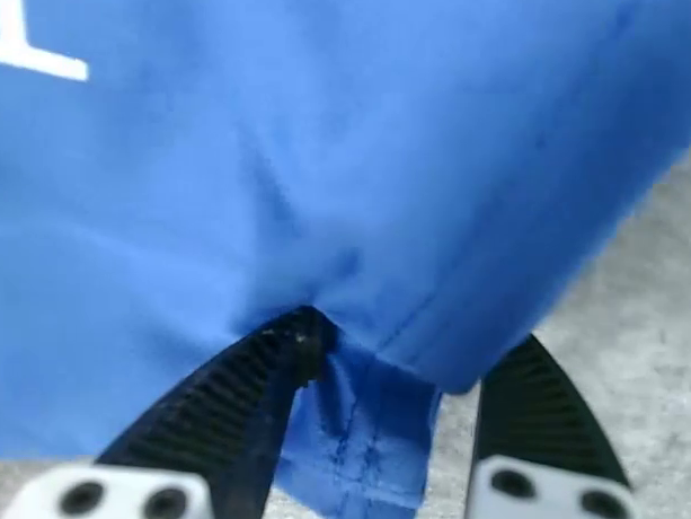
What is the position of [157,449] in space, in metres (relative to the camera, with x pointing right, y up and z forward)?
(-0.031, -0.031, 0.084)

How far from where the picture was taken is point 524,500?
0.08 metres

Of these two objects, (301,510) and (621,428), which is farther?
(301,510)

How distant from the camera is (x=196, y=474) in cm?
8.1

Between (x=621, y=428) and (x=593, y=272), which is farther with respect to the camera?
(x=621, y=428)

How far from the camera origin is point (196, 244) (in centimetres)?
11.5

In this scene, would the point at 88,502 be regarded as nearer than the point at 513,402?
Yes

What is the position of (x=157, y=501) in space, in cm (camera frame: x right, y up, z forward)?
(-2.7, -3.5, 7.4)

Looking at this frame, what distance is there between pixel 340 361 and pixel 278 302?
20 mm

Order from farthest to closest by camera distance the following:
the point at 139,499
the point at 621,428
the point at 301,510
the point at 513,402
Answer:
the point at 301,510, the point at 621,428, the point at 513,402, the point at 139,499

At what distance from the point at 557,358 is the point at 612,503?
5.6 cm

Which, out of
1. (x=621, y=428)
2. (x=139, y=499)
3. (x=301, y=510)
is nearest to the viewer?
(x=139, y=499)

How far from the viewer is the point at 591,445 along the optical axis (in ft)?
0.28

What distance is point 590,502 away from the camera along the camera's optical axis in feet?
0.25

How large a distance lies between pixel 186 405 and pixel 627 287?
9.5 cm

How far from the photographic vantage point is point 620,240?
10.7cm

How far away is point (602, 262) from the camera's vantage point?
110 mm

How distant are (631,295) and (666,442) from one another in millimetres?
62

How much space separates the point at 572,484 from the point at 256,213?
7.5 cm

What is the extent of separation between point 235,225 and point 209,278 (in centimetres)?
1.7

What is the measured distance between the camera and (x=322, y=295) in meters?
0.12

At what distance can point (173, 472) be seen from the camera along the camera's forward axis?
0.08 m

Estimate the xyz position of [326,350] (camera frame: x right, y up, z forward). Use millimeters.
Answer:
(-4, -21, 120)
